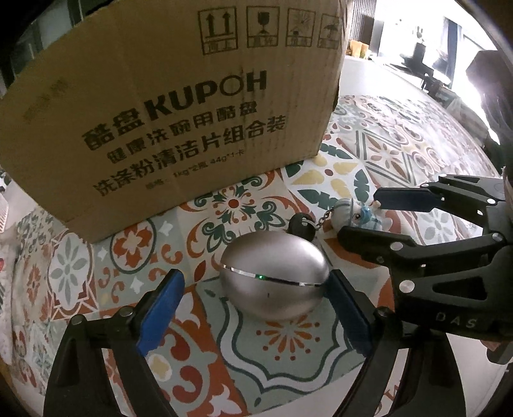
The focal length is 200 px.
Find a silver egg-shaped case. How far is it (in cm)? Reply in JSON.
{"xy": [274, 276], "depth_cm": 9.7}
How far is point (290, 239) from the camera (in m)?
0.11
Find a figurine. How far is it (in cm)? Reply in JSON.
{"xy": [356, 216], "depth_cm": 11.8}
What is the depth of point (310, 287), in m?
0.10
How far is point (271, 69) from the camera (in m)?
0.08
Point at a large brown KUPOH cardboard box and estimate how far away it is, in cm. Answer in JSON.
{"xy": [179, 115], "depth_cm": 8.8}
